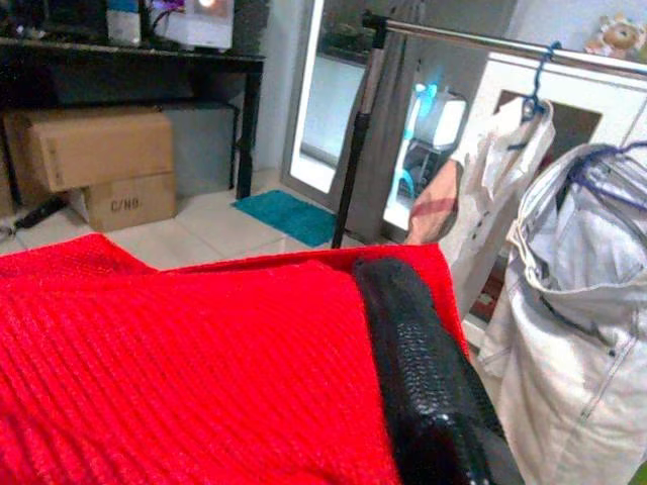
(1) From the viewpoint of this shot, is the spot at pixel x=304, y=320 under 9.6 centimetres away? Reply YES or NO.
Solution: YES
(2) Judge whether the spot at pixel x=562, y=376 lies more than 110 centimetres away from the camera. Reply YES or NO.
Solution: NO
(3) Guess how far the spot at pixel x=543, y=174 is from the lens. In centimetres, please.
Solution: About 61.7 centimetres from the camera.
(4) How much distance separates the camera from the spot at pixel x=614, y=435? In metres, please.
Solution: The depth is 0.522 metres.
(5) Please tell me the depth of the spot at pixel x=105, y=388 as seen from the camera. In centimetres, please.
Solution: The depth is 5.8 centimetres.
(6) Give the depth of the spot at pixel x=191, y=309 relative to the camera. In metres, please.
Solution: Close to 0.067 metres.
